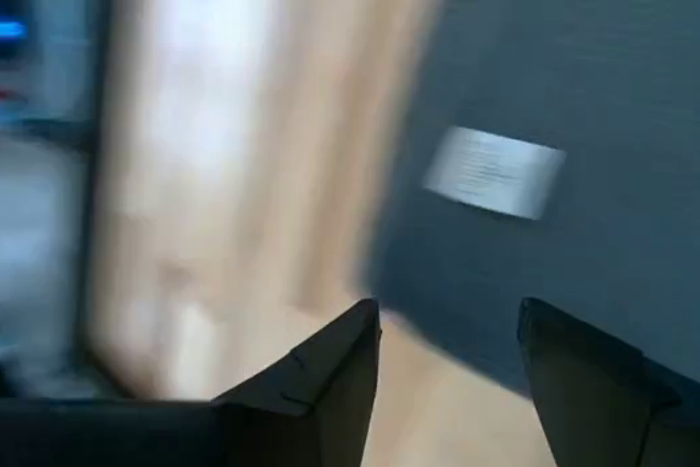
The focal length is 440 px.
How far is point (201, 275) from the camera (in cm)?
26.9
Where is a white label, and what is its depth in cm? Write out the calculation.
Position in the image: (492, 171)
Edge pixels: (435, 156), (551, 187)
Apparent size = √((551 - 435)² + (187 - 156)²) = 120 px
Real size ≈ 4.7 cm
Depth = focal length · real size / apparent size = 440 · 4.7 / 120 = 17.2 cm
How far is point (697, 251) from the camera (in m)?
0.132
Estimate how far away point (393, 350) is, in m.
0.197
